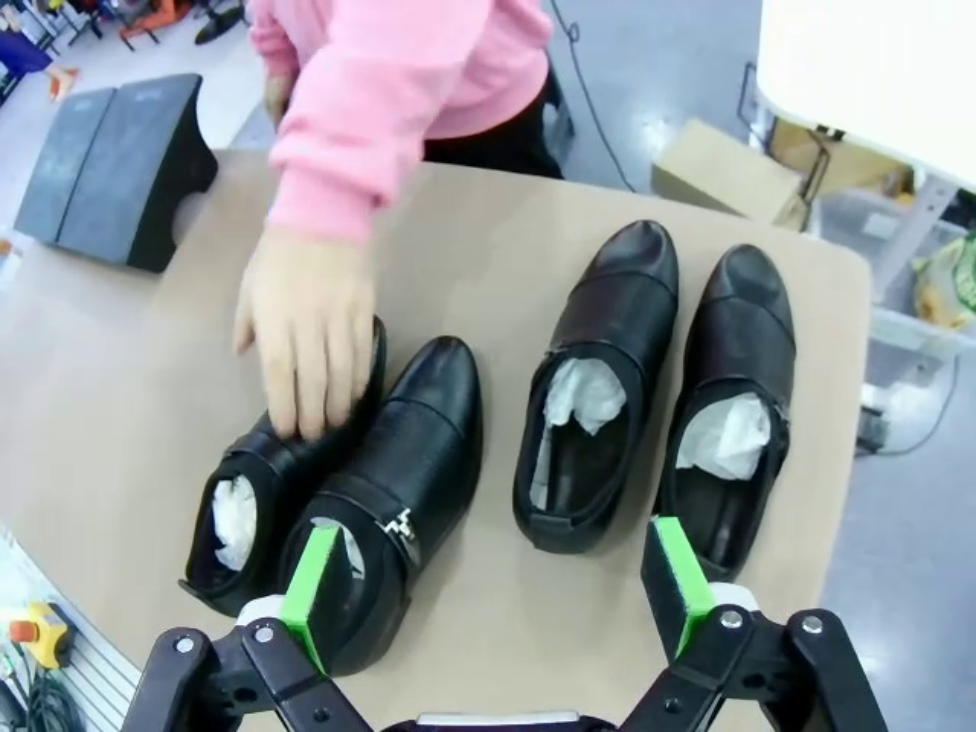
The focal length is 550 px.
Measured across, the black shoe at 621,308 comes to 7.6 cm.
